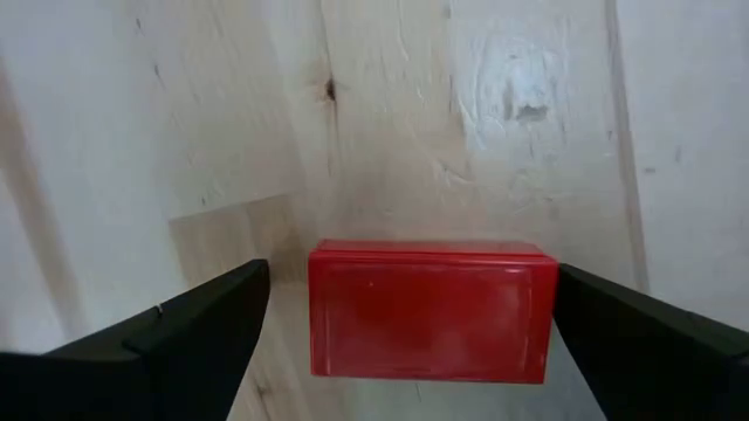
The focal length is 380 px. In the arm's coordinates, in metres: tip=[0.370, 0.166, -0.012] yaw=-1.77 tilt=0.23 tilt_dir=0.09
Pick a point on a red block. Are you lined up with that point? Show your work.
Red block: at (432, 310)
Spot straight below the gripper: (412, 276)
Gap right in the image ≈ 0.004 m
Gap up in the image ≈ -0.003 m
Image right, in the arm's axes = (cos(yaw), sin(yaw)) = (cos(-1.77), sin(-1.77)) = (-0.198, -0.980)
Image up, in the arm's axes = (-sin(yaw), cos(yaw)) = (0.980, -0.198)
Move = gap right · image right + gap up · image up = 0.004 · (-0.198, -0.980) + (-0.003) · (0.980, -0.198) = (-0.004, -0.003) m
Target = tip + move = (0.370, 0.166) + (-0.004, -0.003) = (0.366, 0.163) m
Length of the move = √((-0.004)² + (-0.003)²) = 0.005 m
Lined up (within 0.02 m)? 0.005 < 0.02, so yes
